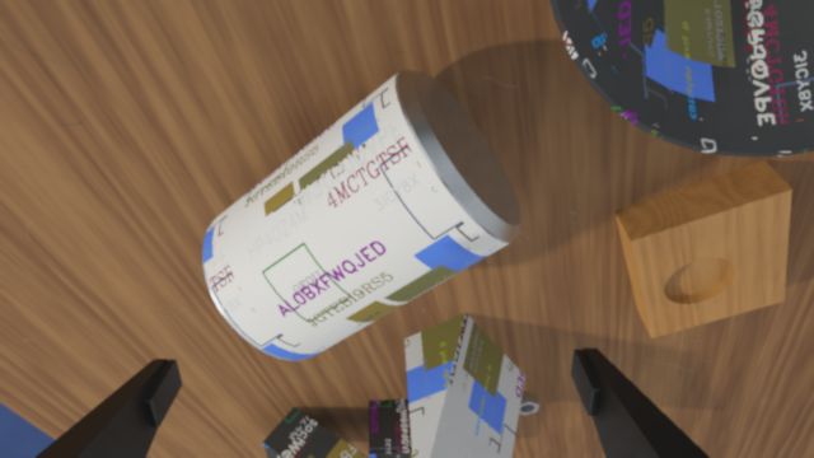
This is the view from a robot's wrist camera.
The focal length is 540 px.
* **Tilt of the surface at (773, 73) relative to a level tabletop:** 49 degrees
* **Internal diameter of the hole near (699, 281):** 3.6 cm
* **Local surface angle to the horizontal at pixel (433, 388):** 90 degrees
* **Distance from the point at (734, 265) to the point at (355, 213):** 20.6 cm
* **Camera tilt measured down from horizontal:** 48 degrees
